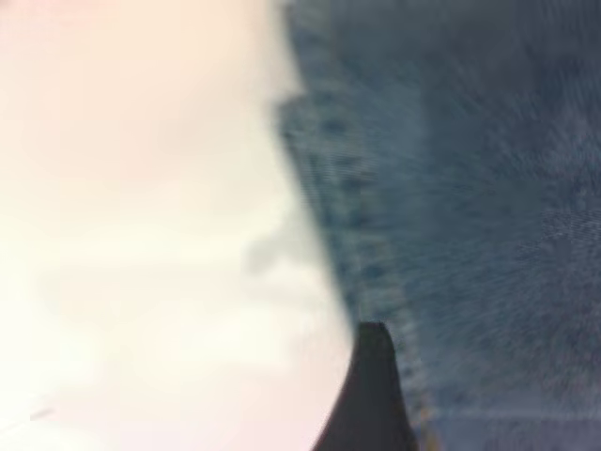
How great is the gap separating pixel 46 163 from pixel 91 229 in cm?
3.3

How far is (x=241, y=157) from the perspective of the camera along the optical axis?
8.64 inches

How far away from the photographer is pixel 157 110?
224 mm

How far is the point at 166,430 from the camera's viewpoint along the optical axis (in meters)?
0.242

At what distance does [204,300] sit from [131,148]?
0.066 m

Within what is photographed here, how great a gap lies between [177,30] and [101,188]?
70 mm

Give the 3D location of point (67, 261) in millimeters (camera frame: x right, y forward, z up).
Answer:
(-100, 243, -13)

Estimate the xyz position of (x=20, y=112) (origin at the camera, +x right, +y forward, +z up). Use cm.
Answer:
(-11.7, 23.8, 4.9)

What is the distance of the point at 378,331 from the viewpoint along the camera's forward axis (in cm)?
12.0

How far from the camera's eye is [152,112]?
224mm

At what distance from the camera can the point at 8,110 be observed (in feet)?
0.786

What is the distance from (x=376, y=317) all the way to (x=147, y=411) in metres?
0.106

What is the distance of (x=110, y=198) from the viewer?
0.767ft

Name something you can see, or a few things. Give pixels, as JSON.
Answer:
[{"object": "stitched hem", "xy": [352, 216]}]

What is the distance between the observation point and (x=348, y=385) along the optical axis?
9.9cm
